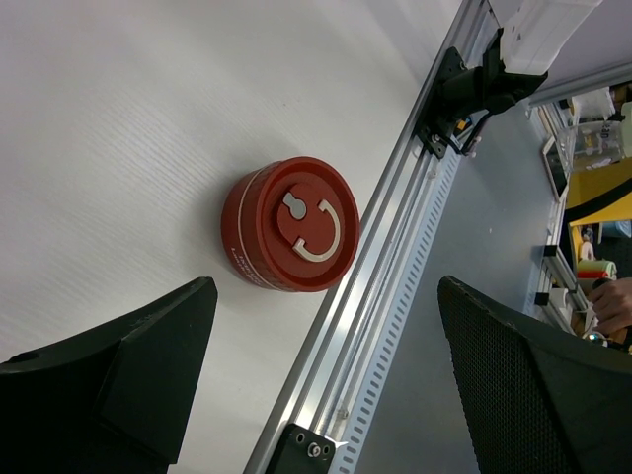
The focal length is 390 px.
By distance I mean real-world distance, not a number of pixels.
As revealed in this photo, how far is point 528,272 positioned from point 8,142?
853 mm

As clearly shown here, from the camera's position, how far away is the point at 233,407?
0.336 meters

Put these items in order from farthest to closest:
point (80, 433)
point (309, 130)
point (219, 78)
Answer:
point (309, 130), point (219, 78), point (80, 433)

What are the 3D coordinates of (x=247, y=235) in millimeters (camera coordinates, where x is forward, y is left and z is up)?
(298, 57, 2)

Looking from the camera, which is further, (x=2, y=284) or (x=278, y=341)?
(x=278, y=341)

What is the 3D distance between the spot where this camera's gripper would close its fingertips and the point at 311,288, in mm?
173

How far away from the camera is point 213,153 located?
0.337 m

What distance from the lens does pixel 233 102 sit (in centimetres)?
35.3

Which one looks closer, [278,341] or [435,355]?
[278,341]

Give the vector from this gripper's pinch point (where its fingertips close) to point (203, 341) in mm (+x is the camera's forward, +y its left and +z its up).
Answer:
(-13, 43, -18)

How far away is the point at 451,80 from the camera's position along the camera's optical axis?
568 millimetres

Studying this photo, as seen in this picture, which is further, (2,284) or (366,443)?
(366,443)

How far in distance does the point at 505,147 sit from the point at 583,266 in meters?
2.133

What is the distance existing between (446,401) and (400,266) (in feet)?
0.733

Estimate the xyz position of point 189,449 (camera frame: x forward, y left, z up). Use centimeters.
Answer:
(30.7, 10.6, -17.0)

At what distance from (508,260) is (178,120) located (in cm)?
64.5

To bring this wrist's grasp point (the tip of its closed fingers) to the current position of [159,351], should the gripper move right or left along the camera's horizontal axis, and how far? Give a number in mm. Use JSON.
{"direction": "left", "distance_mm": 44}

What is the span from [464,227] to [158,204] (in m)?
0.485

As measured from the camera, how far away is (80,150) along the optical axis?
26.8cm

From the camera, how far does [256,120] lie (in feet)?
1.209

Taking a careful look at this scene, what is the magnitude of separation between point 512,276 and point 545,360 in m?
0.739

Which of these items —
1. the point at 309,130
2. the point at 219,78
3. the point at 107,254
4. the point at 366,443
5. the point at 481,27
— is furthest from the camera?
the point at 481,27

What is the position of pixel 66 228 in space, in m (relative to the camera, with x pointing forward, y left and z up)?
(0.259, 0.173, 0.006)

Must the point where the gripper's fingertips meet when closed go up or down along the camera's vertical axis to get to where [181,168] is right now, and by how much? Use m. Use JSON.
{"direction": "up", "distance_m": 0.076}

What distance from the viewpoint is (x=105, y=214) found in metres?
0.276

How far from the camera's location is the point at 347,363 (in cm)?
43.1

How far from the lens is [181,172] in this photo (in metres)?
0.316
